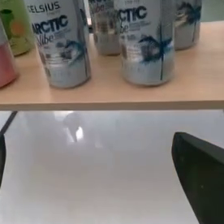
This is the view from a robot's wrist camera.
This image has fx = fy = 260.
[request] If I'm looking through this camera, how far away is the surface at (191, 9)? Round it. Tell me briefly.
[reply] The depth of the surface at (191, 9) is 32 cm.
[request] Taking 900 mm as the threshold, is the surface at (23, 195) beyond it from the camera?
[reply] Nope
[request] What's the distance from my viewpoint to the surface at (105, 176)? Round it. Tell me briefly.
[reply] The camera is separated from the surface at (105, 176) by 39 cm.
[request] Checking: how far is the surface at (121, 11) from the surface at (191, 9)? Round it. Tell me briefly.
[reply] The Euclidean distance from the surface at (121, 11) to the surface at (191, 9) measures 11 cm.
